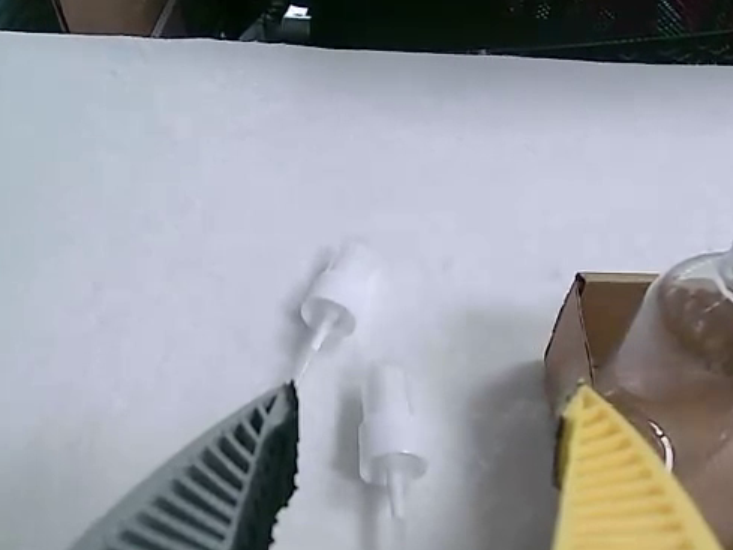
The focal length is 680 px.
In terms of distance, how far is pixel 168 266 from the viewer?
27.6cm

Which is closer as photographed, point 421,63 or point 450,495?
point 450,495

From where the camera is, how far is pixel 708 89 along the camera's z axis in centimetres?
36.7

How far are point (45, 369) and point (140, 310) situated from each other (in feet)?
0.13

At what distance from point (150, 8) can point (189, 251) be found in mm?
692

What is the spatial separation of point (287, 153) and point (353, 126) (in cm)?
3.8

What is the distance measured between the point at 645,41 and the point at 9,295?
0.56 metres

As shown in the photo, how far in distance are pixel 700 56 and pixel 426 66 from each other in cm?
37.5

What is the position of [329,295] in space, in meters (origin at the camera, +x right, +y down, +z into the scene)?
(-0.014, 0.008, 0.254)

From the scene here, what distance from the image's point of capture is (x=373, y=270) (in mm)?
279

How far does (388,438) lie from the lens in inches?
8.64

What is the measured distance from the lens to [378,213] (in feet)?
0.99

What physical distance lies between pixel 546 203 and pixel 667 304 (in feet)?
0.43

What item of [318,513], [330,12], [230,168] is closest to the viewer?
[318,513]

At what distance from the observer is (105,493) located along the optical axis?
218 mm

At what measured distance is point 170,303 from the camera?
26.5cm

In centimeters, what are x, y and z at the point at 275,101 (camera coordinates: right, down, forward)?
(-4.7, -8.9, 34.6)

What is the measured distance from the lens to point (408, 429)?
223 millimetres

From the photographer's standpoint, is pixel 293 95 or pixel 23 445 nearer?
pixel 23 445

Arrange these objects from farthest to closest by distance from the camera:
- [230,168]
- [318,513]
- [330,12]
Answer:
[330,12]
[230,168]
[318,513]

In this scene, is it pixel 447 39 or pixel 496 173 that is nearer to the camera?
pixel 496 173

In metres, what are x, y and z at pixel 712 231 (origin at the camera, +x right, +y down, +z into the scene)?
(0.149, -0.019, 0.302)

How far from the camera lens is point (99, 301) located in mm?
263
